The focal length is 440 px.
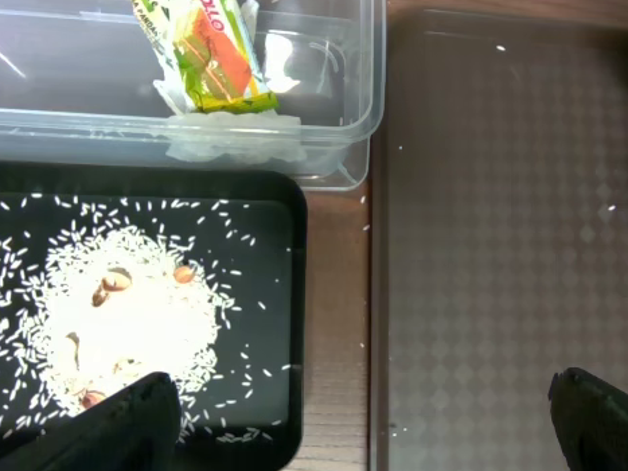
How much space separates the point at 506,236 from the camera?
0.324 meters

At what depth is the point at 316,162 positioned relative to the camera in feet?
0.967

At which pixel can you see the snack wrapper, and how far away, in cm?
(205,51), 27.1 cm

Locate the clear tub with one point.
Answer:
(359, 119)

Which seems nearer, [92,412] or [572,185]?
[92,412]

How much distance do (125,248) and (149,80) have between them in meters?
0.127

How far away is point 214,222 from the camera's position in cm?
32.2

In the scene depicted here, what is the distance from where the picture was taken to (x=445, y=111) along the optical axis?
341 mm

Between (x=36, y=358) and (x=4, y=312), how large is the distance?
38 millimetres

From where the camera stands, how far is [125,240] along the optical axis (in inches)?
12.53

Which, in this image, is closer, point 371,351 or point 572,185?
point 371,351

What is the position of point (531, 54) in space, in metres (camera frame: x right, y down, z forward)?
(0.185, -0.154, 0.351)

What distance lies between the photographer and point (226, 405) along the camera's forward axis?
300mm

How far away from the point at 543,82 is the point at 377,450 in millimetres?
318

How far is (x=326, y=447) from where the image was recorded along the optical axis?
29.8cm

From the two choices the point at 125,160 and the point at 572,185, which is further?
the point at 572,185

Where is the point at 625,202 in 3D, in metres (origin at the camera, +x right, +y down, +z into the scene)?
(0.255, -0.027, 0.330)

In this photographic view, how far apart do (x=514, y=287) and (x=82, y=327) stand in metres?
0.306

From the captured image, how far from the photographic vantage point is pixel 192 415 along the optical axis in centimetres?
29.9
